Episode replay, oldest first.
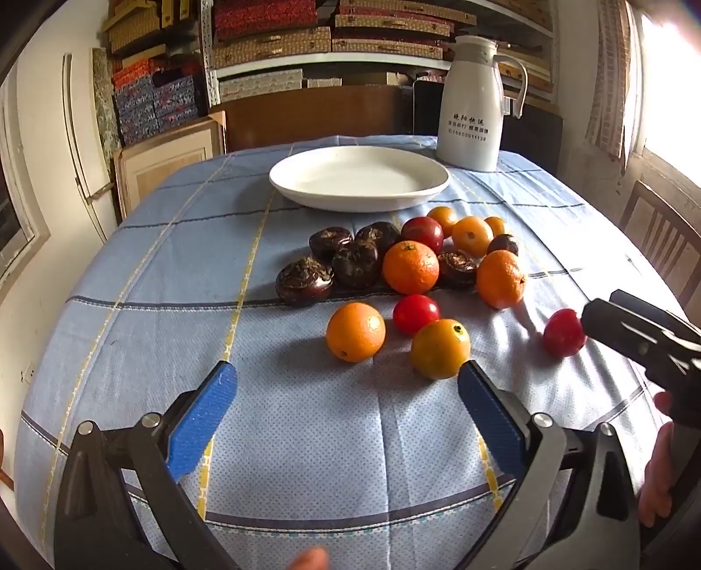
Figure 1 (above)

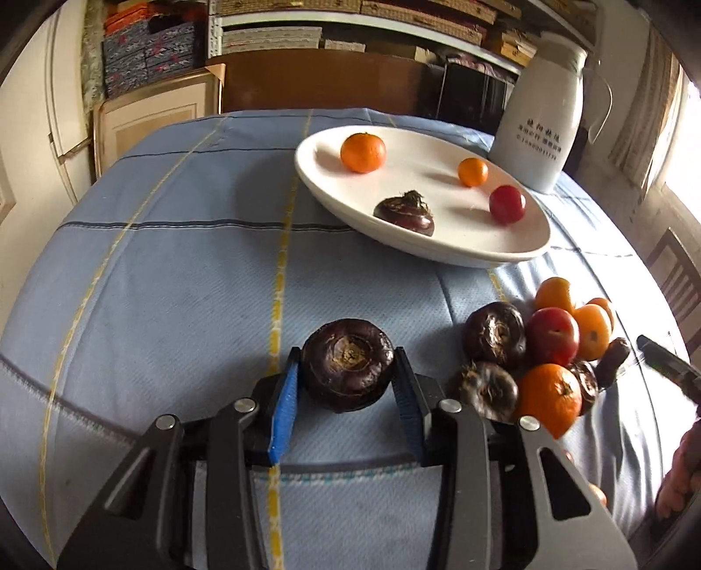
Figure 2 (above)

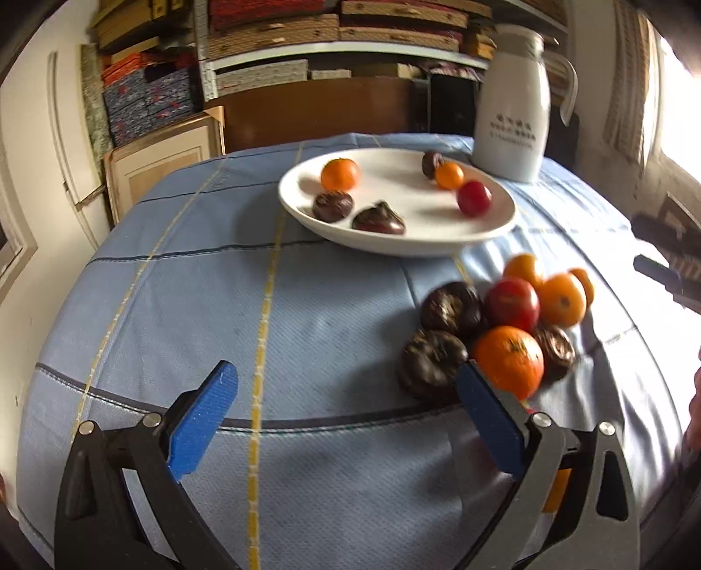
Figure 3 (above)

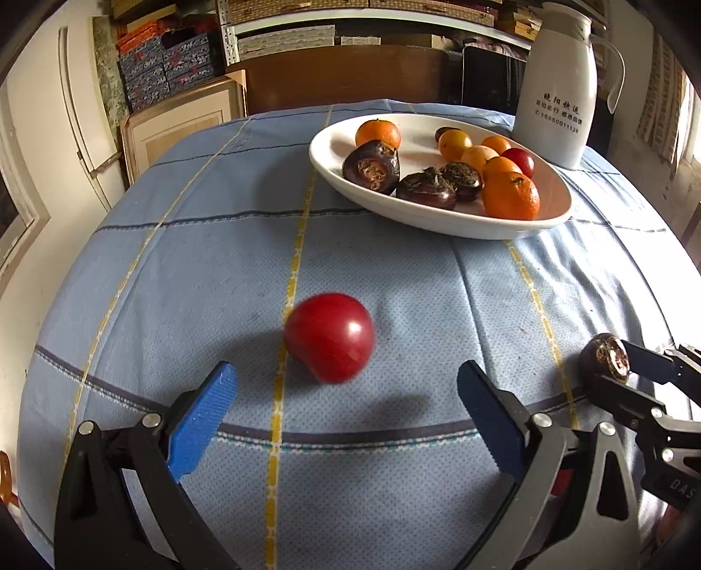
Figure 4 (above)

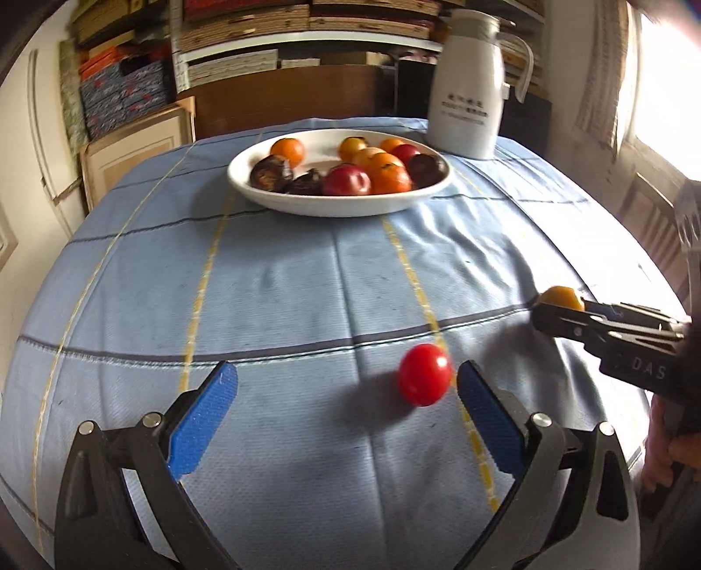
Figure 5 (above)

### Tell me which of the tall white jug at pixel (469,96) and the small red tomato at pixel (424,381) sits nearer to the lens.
The nearer to the camera, of the tall white jug at pixel (469,96) and the small red tomato at pixel (424,381), is the small red tomato.

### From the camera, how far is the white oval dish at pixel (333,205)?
From where the picture was taken, the white oval dish at pixel (333,205) is about 0.204 m away.

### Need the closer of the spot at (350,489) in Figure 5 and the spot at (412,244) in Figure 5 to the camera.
For the spot at (350,489) in Figure 5 versus the spot at (412,244) in Figure 5, closer to the camera is the spot at (350,489) in Figure 5.

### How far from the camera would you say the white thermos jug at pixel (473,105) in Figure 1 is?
Measured from the camera, the white thermos jug at pixel (473,105) in Figure 1 is 0.385 m away.

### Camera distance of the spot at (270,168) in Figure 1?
The spot at (270,168) in Figure 1 sits 0.472 m from the camera.

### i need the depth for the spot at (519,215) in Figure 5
Seen from the camera, the spot at (519,215) in Figure 5 lies at a depth of 0.275 m.

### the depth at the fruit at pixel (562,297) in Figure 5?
The range from the camera to the fruit at pixel (562,297) in Figure 5 is 0.134 m.

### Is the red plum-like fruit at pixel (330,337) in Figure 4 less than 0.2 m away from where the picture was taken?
Yes.

